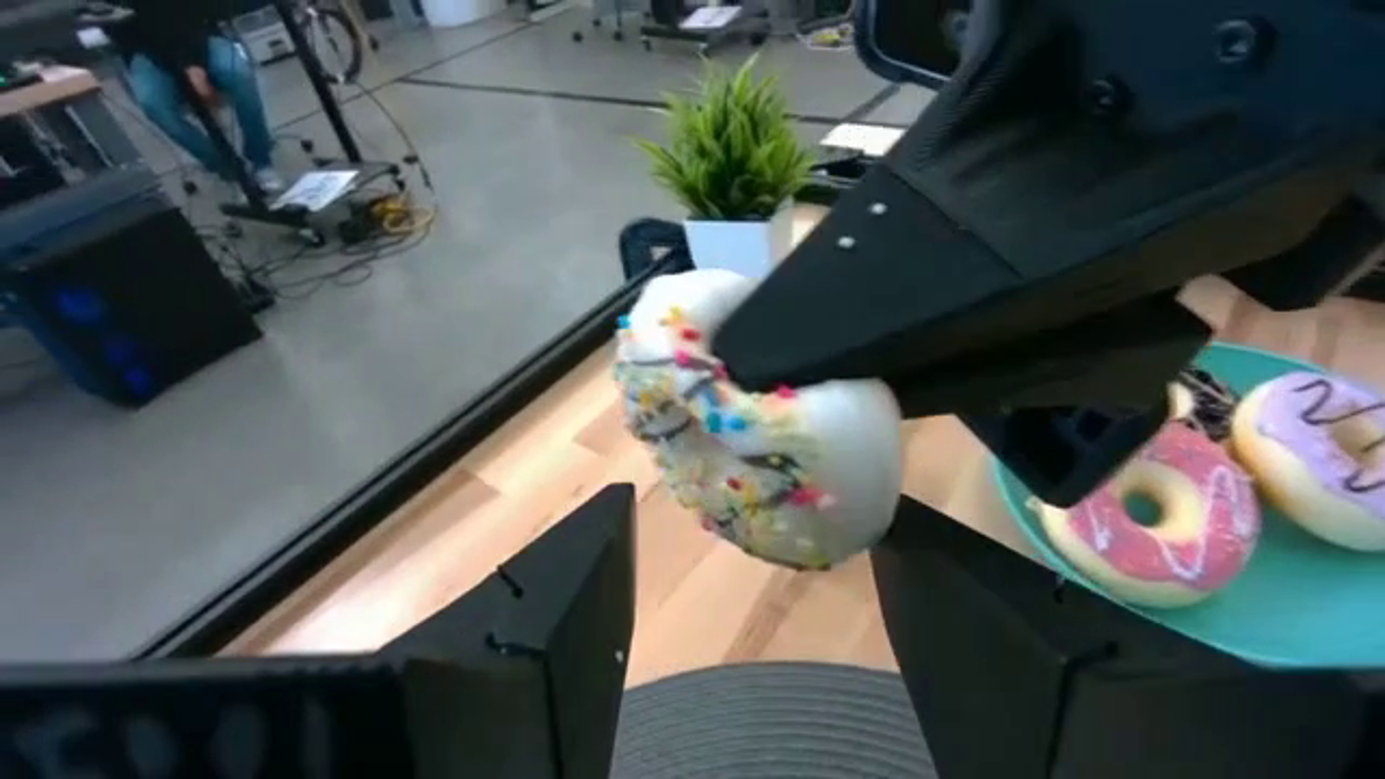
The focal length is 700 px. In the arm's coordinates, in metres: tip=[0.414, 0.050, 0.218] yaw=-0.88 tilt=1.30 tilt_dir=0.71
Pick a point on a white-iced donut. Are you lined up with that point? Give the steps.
White-iced donut: pixel (756, 444)
Where the gripper would land if lowered vertically: (763, 519)
Offset right in the image ~ 0.000 m
Offset up in the image ~ -0.005 m, after correcting for the viewing angle (in raw pixels, the point is above the landing spot)
Image right, in the arm's axes = (cos(yaw), sin(yaw)) = (cos(-0.88), sin(-0.88)) = (0.637, -0.771)
Image up, in the arm's axes = (-sin(yaw), cos(yaw)) = (0.771, 0.637)
Move = offset right * image right + offset up * image up = 0.000 * (0.637, -0.771) + (-0.005) * (0.771, 0.637) = (-0.004, -0.003) m
Target = tip + move = (0.414, 0.050) + (-0.004, -0.003) = (0.410, 0.047) m
Length of the move = sqrt((-0.004)**2 + (-0.003)**2) = 0.005 m
Lined up (within 0.02 m)? 0.005 < 0.02, so yes
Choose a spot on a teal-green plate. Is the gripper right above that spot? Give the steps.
Teal-green plate: pixel (1299, 617)
Where the gripper would land if lowered vertically: (763, 519)
Offset right in the image ~ 0.219 m
Offset up in the image ~ 0.099 m, after correcting for the viewing angle (in raw pixels, the point is below the landing spot)
Image right, in the arm's axes = (cos(yaw), sin(yaw)) = (cos(-0.88), sin(-0.88)) = (0.637, -0.771)
Image up, in the arm's axes = (-sin(yaw), cos(yaw)) = (0.771, 0.637)
Move = offset right * image right + offset up * image up = 0.219 * (0.637, -0.771) + 0.099 * (0.771, 0.637) = (0.216, -0.106) m
Target = tip + move = (0.414, 0.050) + (0.216, -0.106) = (0.630, -0.056) m
Length of the move = sqrt(0.216**2 + (-0.106)**2) = 0.241 m
Lined up (within 0.02 m)? 0.241 >= 0.02, so no
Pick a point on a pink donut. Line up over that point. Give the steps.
Pink donut: pixel (1163, 509)
Where the gripper would land if lowered vertically: (763, 519)
Offset right in the image ~ 0.179 m
Offset up in the image ~ 0.138 m
Image right, in the arm's axes = (cos(yaw), sin(yaw)) = (cos(-0.88), sin(-0.88)) = (0.637, -0.771)
Image up, in the arm's axes = (-sin(yaw), cos(yaw)) = (0.771, 0.637)
Move = offset right * image right + offset up * image up = 0.179 * (0.637, -0.771) + 0.138 * (0.771, 0.637) = (0.220, -0.050) m
Target = tip + move = (0.414, 0.050) + (0.220, -0.050) = (0.634, 0.000) m
Length of the move = sqrt(0.220**2 + (-0.050)**2) = 0.226 m
Already lined up (within 0.02 m)? 0.226 >= 0.02, so no
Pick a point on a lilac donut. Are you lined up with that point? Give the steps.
Lilac donut: pixel (1325, 451)
Where the gripper would land if lowered vertically: (763, 519)
Offset right in the image ~ 0.246 m
Offset up in the image ~ 0.148 m
Image right, in the arm's axes = (cos(yaw), sin(yaw)) = (cos(-0.88), sin(-0.88)) = (0.637, -0.771)
Image up, in the arm's axes = (-sin(yaw), cos(yaw)) = (0.771, 0.637)
Move = offset right * image right + offset up * image up = 0.246 * (0.637, -0.771) + 0.148 * (0.771, 0.637) = (0.271, -0.095) m
Target = tip + move = (0.414, 0.050) + (0.271, -0.095) = (0.685, -0.045) m
Length of the move = sqrt(0.271**2 + (-0.095)**2) = 0.287 m
Lined up (within 0.02 m)? 0.287 >= 0.02, so no
